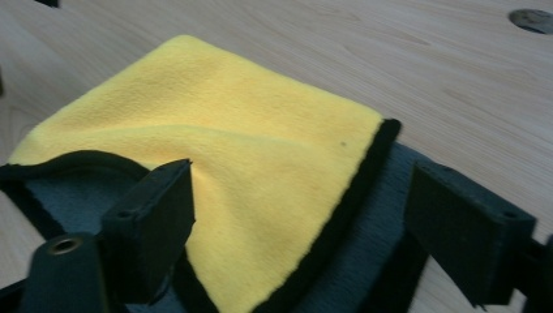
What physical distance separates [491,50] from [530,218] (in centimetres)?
25.3

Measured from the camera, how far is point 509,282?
0.063 meters

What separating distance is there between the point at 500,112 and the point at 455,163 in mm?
65

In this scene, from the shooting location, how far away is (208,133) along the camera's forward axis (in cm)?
15.7

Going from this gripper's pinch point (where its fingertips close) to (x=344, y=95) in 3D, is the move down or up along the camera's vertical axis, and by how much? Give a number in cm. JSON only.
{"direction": "up", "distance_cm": 5.3}

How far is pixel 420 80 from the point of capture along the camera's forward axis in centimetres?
22.5

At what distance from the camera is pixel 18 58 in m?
0.262

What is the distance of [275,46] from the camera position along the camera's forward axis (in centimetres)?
26.0

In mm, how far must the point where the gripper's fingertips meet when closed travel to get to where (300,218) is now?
23

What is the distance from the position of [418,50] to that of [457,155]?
118 millimetres

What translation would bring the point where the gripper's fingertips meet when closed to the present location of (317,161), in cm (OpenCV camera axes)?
(1.2, -0.4, 3.2)

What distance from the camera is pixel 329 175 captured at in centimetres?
13.9

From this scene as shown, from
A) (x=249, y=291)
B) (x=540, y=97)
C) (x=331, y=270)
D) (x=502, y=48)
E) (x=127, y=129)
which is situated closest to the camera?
(x=249, y=291)

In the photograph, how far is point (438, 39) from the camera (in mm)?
260

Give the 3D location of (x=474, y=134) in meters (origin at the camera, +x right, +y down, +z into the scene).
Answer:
(0.133, -0.014, 0.189)

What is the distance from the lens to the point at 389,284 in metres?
0.129

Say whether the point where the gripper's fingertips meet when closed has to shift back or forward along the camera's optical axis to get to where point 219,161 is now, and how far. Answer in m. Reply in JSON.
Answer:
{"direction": "forward", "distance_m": 0.029}

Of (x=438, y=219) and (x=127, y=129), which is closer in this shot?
(x=438, y=219)

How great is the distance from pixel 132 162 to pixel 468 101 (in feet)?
0.759

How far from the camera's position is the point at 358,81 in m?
0.227

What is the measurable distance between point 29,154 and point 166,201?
136 mm

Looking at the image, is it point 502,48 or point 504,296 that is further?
point 502,48

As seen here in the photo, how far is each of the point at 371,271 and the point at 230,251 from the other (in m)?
0.067

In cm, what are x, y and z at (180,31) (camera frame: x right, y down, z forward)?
(-9.5, -12.4, 28.1)

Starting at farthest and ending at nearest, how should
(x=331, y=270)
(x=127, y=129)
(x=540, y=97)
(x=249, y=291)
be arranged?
(x=540, y=97), (x=127, y=129), (x=331, y=270), (x=249, y=291)

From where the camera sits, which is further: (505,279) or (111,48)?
(111,48)

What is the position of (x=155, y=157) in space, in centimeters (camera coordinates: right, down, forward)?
(-6.7, 0.1, 15.7)
